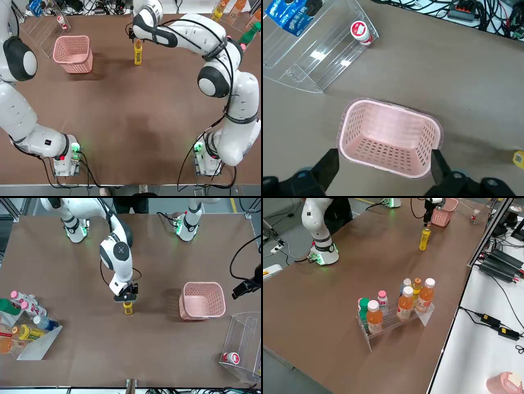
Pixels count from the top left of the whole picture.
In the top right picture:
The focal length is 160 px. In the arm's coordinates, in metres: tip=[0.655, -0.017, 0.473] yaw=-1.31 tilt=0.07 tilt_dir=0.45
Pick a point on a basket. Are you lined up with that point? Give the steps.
Basket: pixel (357, 110)
Going straight down, the gripper lands at: (395, 105)
Offset right in the image ≈ -0.126 m
Offset up in the image ≈ -0.008 m
Image right, in the arm's axes = (cos(yaw), sin(yaw)) = (cos(-1.31), sin(-1.31)) = (0.258, -0.966)
Image up, in the arm's axes = (-sin(yaw), cos(yaw)) = (0.966, 0.258)
Move = offset right · image right + offset up · image up = -0.126 · (0.258, -0.966) + (-0.008) · (0.966, 0.258) = (-0.040, 0.120) m
Goal = tip + move = (0.655, -0.017) + (-0.040, 0.120) = (0.615, 0.103) m
Distance to move = √((-0.040)² + 0.120²) = 0.126 m
Lined up (within 0.02 m)? 0.126 ≥ 0.02, so no
